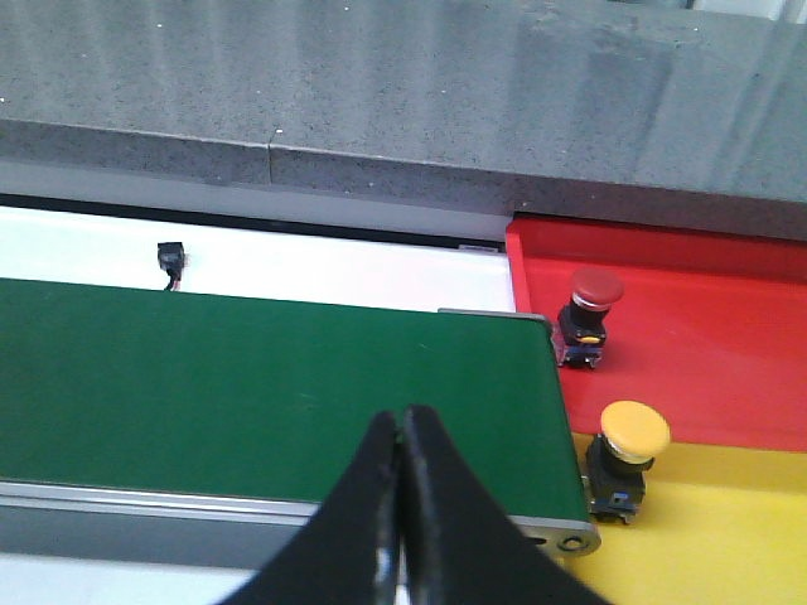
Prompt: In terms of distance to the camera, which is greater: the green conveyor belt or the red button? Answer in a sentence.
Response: The red button is more distant.

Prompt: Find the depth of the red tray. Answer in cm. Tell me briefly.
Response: 53.6 cm, roughly.

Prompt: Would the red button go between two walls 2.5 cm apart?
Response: No

